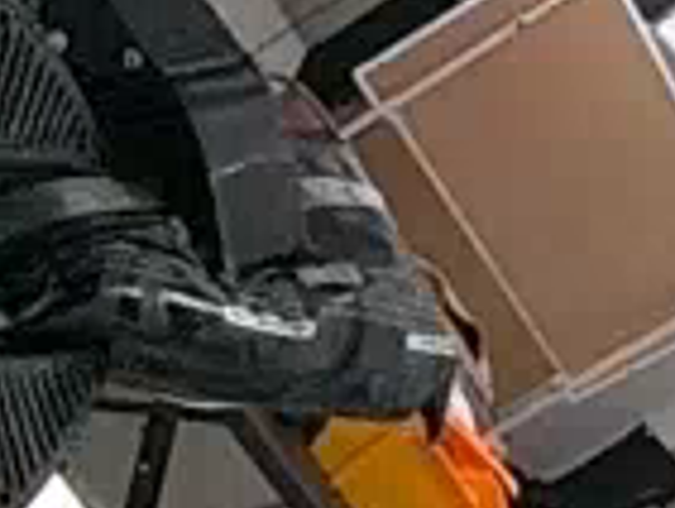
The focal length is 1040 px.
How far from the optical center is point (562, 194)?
11.716ft

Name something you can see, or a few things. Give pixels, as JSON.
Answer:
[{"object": "black packet", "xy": [241, 337]}]

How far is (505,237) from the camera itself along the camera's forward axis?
3601 mm

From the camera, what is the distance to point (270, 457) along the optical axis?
4.264ft

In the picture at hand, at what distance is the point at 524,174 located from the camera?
355.0cm

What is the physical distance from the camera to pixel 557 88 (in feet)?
11.439

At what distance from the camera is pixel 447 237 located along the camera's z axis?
3.604 metres

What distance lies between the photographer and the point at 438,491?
1.381 m
